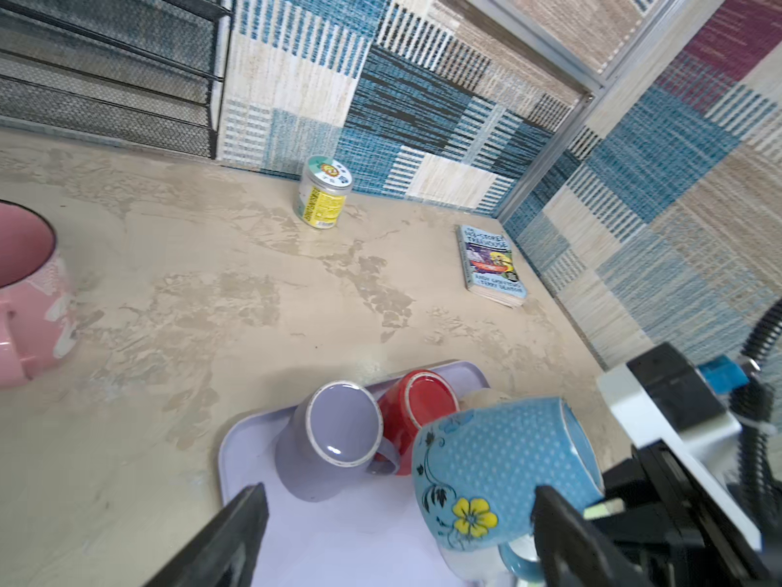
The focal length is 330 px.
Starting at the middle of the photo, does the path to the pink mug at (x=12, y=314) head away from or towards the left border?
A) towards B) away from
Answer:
A)
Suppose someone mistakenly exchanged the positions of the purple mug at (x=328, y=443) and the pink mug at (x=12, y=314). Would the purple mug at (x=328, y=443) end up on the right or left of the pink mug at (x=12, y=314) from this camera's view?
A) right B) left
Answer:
B)
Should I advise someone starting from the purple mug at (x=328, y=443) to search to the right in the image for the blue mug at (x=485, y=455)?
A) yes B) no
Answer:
A)
